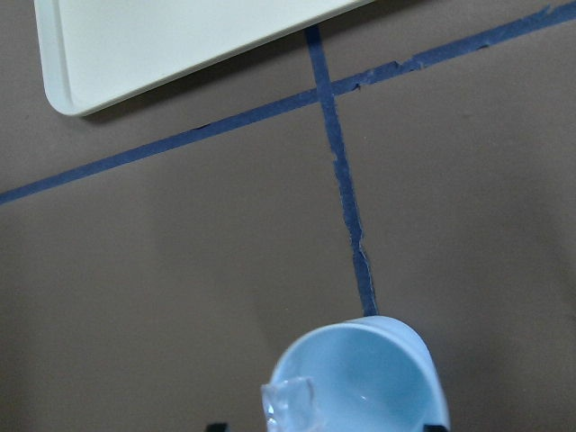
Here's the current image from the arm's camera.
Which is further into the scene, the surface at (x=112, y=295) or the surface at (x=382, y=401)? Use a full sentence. For the surface at (x=112, y=295) versus the surface at (x=382, y=401), the deeper object is the surface at (x=112, y=295).
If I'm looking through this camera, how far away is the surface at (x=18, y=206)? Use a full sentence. The distance from the camera to the surface at (x=18, y=206) is 36.8cm.
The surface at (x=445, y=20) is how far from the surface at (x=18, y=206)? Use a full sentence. From the surface at (x=18, y=206) to the surface at (x=445, y=20) it is 37.2cm.
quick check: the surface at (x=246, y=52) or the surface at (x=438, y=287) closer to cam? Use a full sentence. Between the surface at (x=246, y=52) and the surface at (x=438, y=287), the one closer to the camera is the surface at (x=438, y=287).
